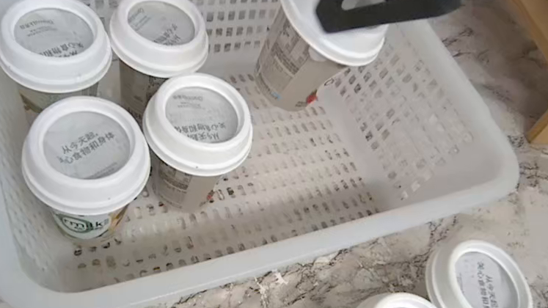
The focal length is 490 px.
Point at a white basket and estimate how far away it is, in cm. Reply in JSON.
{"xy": [395, 153], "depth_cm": 40.9}
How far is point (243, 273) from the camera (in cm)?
24.8
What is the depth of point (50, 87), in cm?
30.1
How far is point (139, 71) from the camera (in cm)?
32.9
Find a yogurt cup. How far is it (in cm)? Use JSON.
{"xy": [86, 149], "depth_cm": 27.7}
